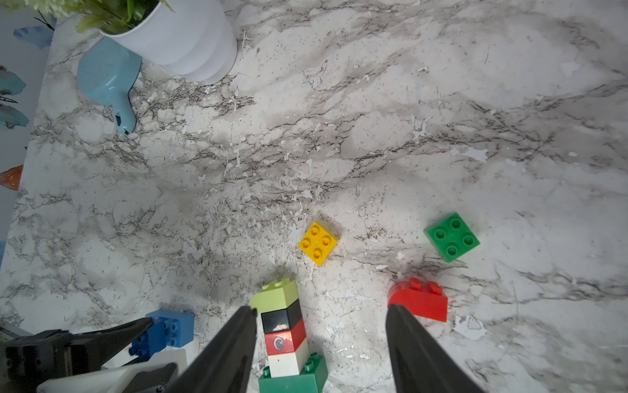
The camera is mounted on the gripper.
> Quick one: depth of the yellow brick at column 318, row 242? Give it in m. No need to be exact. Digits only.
0.24
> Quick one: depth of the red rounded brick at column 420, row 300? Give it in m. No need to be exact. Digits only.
0.19
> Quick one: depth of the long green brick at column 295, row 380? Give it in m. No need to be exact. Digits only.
0.21
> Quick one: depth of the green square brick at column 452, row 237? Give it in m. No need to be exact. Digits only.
0.20
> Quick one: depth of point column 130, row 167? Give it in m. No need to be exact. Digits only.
0.36
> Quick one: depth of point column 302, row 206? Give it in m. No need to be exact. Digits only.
0.27
